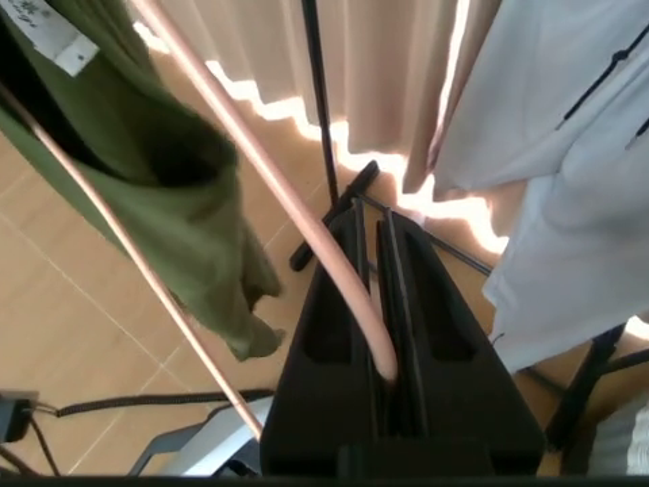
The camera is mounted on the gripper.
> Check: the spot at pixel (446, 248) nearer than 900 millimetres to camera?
no
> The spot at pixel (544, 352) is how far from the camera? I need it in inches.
That's 25.1 inches.
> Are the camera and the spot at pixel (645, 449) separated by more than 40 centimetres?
yes
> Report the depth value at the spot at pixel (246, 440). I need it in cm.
79.3 centimetres.
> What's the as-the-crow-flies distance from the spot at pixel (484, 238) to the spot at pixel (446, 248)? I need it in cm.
Best guess: 10.7 centimetres.
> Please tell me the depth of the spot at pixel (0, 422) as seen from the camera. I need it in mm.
The camera is 1074 millimetres from the spot at pixel (0, 422).
